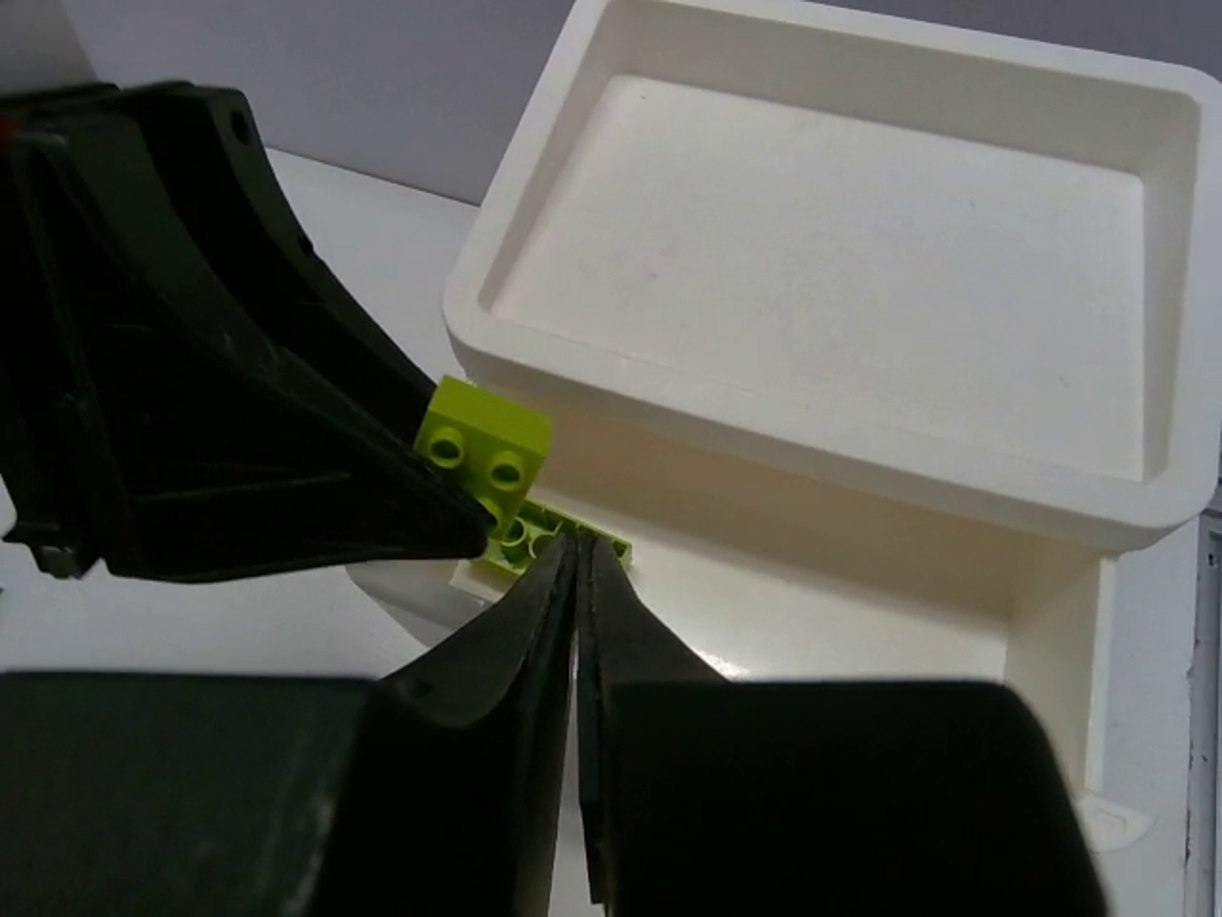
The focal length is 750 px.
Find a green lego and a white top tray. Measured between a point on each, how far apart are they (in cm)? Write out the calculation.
Green lego: at (485, 440), depth ≈ 18.4 cm
White top tray: at (884, 256), depth ≈ 29.6 cm
Offset across the image ≈ 16.0 cm
Depth offset = 29.6 - 18.4 = 11.2 cm
Straight-line distance = sqrt(offset across the image^2 + depth offset^2) = sqrt(16.0^2 + 11.2^2) = 19.5 cm
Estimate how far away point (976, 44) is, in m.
0.299
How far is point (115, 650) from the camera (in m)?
0.475
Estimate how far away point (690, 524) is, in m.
0.328
